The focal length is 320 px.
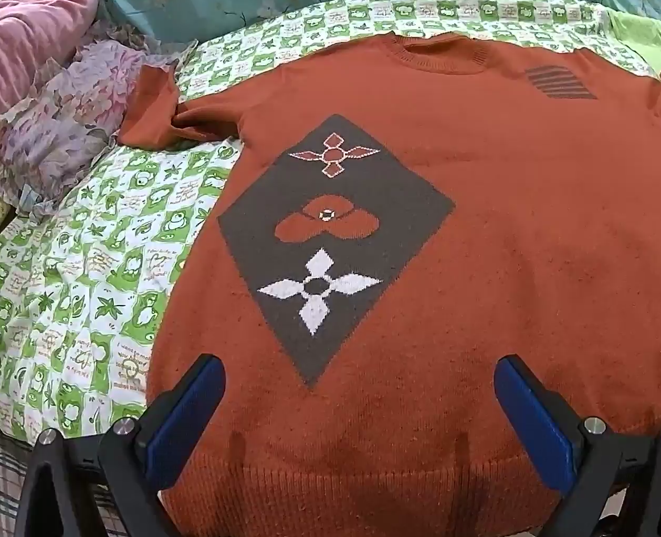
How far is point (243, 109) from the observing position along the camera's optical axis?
0.325m

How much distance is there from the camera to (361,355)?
6.56 inches

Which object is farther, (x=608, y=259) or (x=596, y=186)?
(x=596, y=186)

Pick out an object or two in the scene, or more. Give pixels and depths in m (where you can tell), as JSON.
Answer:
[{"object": "pink quilt", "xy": [14, 25]}, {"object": "green-and-white printed sheet", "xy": [77, 288]}, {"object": "rust-orange knit sweater", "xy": [497, 203], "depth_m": 0.206}, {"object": "lilac floral pillow", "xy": [67, 119]}]

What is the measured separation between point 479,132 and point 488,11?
15.88 inches

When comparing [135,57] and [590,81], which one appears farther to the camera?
[135,57]

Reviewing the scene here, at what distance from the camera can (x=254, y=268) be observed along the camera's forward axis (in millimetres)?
215

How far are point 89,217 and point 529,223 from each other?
1.464ft

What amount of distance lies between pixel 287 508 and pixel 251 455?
0.035m

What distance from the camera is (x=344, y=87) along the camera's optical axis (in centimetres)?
33.6

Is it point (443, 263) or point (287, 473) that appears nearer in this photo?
point (287, 473)

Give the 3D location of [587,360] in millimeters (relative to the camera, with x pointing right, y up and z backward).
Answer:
(143, -54, -135)

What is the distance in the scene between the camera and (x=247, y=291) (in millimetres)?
206

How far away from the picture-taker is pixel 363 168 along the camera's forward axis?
25.3 cm

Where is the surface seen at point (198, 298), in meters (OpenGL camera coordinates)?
(-0.091, -0.021, -0.210)

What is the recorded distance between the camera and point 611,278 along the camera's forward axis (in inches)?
6.07

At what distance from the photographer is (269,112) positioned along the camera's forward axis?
315 mm

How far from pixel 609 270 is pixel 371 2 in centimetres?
56.3
